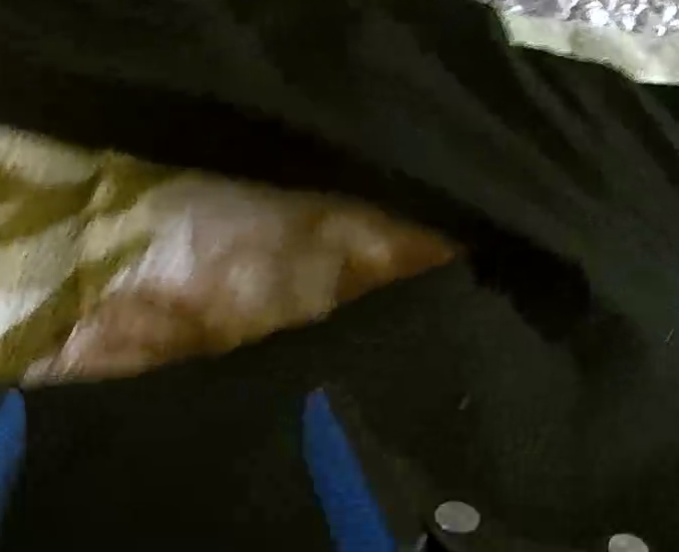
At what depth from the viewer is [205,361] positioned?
7.03 inches

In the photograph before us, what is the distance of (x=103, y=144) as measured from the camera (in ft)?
0.747

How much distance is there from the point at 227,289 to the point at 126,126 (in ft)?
0.265

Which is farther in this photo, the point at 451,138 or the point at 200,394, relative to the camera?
the point at 451,138

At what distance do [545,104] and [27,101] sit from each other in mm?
258

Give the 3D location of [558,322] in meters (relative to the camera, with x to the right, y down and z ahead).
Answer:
(0.083, 0.018, 0.222)

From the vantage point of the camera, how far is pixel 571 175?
28.8 cm

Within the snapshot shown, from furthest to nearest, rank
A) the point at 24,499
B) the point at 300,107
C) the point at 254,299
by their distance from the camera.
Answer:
the point at 300,107
the point at 254,299
the point at 24,499

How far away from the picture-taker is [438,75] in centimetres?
29.5

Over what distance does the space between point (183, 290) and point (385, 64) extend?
0.154 metres

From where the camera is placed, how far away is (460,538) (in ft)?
0.265

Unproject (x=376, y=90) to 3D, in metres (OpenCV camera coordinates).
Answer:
(0.019, -0.081, 0.268)

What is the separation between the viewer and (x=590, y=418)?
20.1cm

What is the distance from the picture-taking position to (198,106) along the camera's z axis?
0.754ft

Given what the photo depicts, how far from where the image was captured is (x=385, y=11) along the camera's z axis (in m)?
0.324

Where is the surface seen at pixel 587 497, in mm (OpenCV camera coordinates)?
(85, 71, 183)

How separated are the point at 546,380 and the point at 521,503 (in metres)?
0.046

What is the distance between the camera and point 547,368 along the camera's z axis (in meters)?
0.208

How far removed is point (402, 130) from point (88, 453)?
0.585ft

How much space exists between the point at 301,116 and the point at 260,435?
0.127 m

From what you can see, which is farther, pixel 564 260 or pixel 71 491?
pixel 564 260

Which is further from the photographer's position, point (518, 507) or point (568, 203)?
point (568, 203)

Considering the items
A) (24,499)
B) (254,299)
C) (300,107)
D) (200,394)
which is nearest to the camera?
(24,499)
